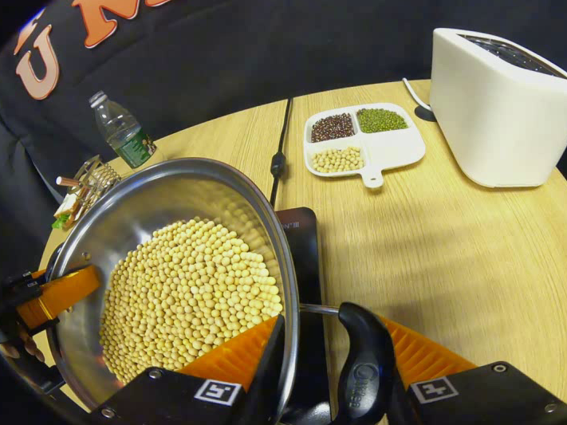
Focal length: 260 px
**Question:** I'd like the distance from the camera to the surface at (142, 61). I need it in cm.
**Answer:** 37.9 cm, roughly.

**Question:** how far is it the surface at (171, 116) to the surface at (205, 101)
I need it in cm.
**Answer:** Best guess: 9.1 cm.

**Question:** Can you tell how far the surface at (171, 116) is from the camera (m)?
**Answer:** Close to 0.509 m.

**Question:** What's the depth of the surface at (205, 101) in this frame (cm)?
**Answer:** Close to 49.6 cm.

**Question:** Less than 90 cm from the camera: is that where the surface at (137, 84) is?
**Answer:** Yes

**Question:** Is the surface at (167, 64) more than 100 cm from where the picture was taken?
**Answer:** No

